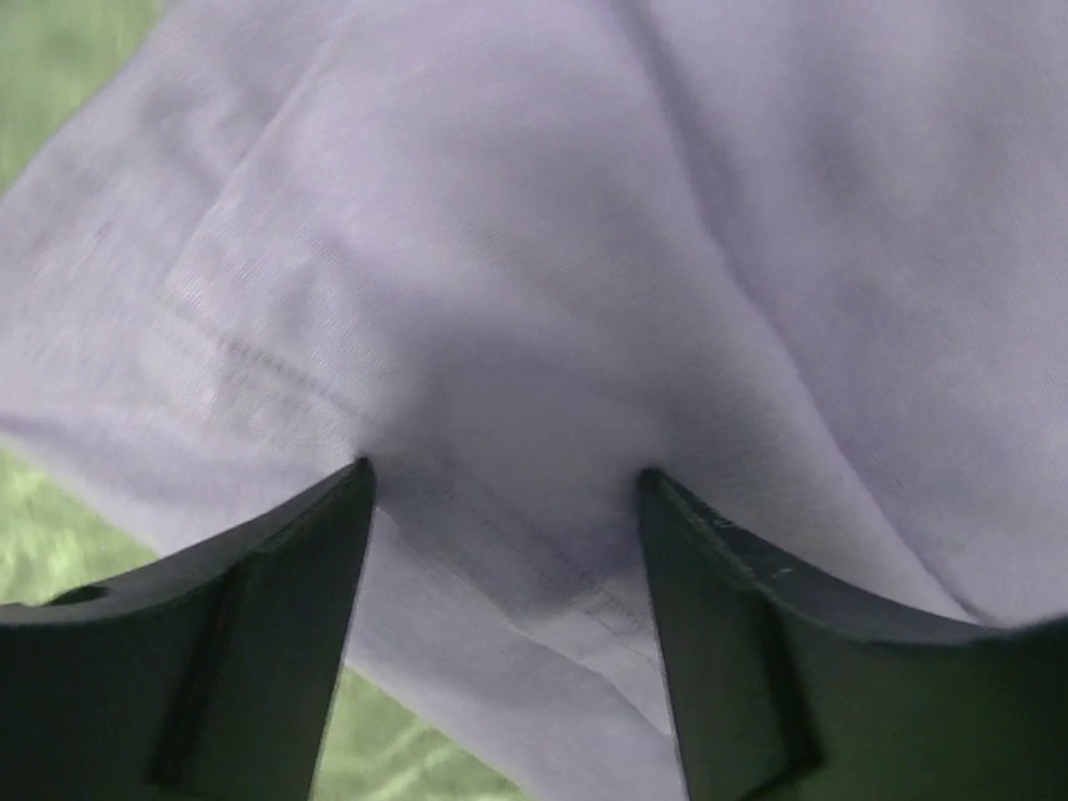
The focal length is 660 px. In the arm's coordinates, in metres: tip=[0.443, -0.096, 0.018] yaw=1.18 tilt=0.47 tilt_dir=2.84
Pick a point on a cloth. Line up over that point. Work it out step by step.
Cloth: at (524, 254)
Where the gripper would land: (506, 476)
Error right in the picture ≈ 0.004 m
Error up in the picture ≈ 0.051 m
Picture right, in the arm's axes = (cos(yaw), sin(yaw)) = (cos(1.18), sin(1.18)) = (0.381, 0.925)
Picture up, in the arm's axes = (-sin(yaw), cos(yaw)) = (-0.925, 0.381)
Move = error right × picture right + error up × picture up = 0.004 × (0.381, 0.925) + 0.051 × (-0.925, 0.381) = (-0.046, 0.023) m
New position = tip + move = (0.443, -0.096) + (-0.046, 0.023) = (0.397, -0.073) m
Length of the move = √((-0.046)² + 0.023²) = 0.051 m
Lined up to begin with (within 0.02 m)? 0.051 ≥ 0.02, so no
